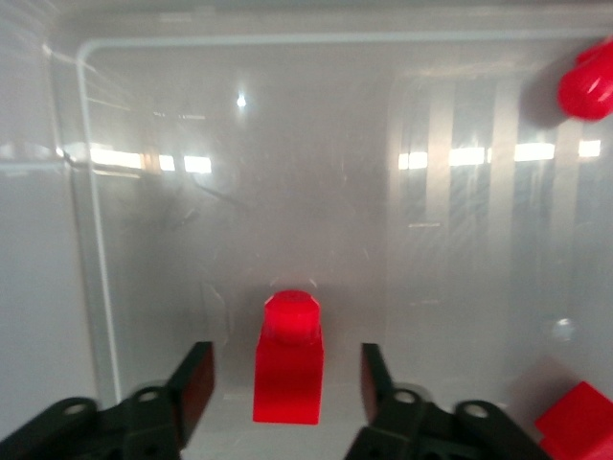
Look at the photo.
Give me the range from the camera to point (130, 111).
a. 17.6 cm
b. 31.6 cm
a.

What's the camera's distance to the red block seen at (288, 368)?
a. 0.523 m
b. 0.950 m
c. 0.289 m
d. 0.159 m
d.

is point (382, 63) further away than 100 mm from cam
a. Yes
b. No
a.

